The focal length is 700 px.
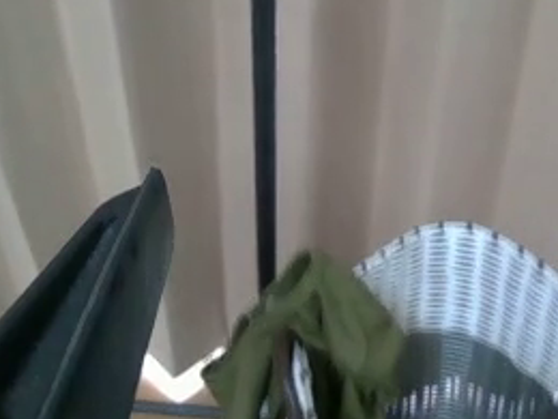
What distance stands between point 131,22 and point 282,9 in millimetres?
170

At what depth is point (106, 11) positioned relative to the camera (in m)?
0.791

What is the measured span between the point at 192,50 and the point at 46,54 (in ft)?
0.519

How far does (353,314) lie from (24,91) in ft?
1.554

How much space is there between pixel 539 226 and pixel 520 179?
77 mm

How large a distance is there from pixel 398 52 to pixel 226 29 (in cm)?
19.2

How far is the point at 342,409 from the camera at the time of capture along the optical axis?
24.90 inches

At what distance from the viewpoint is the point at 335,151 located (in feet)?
2.855

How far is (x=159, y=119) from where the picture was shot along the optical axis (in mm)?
879

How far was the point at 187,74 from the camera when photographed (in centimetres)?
83.6

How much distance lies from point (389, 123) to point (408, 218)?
117 mm

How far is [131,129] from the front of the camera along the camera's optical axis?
2.909 feet

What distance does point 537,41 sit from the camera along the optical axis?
77.2 cm

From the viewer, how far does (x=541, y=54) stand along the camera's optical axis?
780 millimetres

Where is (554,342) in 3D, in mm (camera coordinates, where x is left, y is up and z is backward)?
(-273, -132, -665)

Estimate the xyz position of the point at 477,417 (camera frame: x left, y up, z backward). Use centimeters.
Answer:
(-24.1, -25.3, -82.1)

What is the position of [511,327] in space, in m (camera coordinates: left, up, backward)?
(-0.249, -0.126, -0.723)

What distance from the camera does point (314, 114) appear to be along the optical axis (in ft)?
2.753
